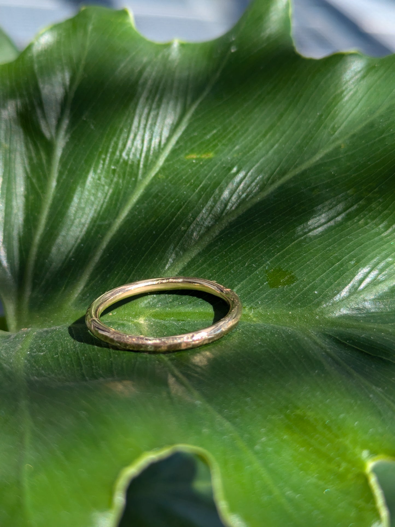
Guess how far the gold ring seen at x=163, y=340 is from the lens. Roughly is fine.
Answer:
I'd say 0.09 metres.
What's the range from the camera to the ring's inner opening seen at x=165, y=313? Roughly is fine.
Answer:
The depth is 0.10 metres.
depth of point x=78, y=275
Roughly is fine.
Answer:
It's roughly 0.11 metres from the lens.
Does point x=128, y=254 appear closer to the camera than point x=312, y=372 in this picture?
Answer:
no
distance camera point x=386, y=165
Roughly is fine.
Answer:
That's 0.10 metres.
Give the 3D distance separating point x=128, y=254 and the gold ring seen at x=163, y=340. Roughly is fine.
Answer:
About 0.02 metres, straight-line.
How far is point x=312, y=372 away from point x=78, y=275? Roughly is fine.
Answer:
0.04 metres
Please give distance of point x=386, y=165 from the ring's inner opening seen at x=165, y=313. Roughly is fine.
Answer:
It comes to 0.04 metres.
